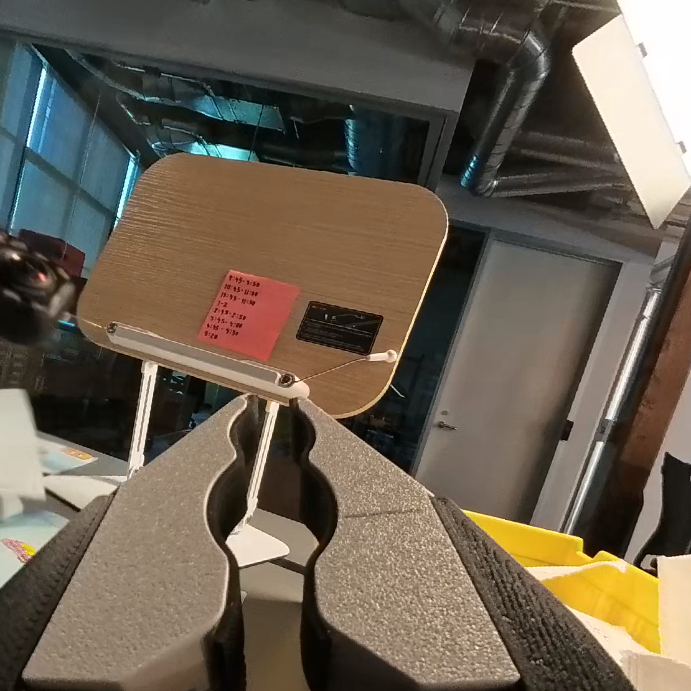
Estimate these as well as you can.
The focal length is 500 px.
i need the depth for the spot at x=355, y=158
458.2 centimeters

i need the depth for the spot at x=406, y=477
10.0 centimeters

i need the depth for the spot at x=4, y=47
339.8 centimeters

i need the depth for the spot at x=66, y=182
482.5 centimeters

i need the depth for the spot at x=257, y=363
43.5 centimeters

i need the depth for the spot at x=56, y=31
315.9 centimeters

